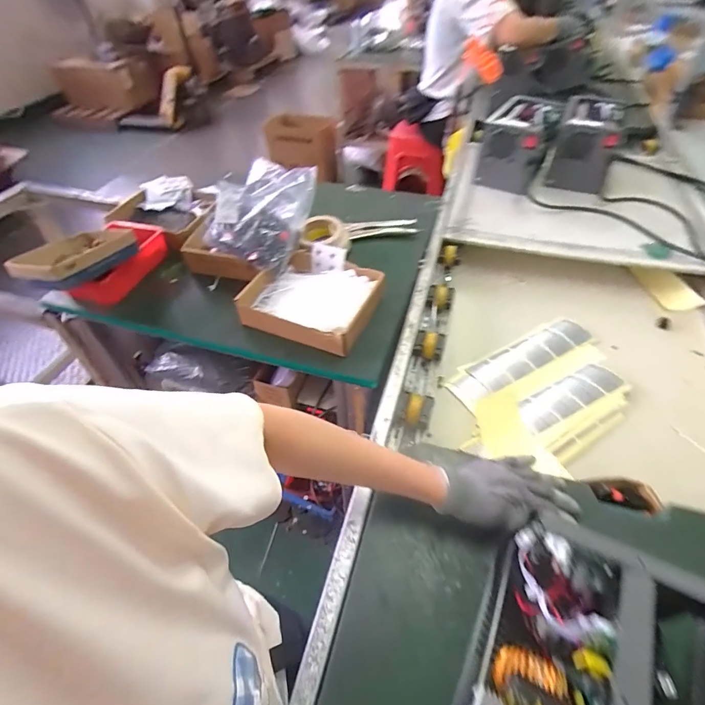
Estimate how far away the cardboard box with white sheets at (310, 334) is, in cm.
72.1
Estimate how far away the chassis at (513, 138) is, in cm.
110.3
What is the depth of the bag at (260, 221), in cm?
78.2
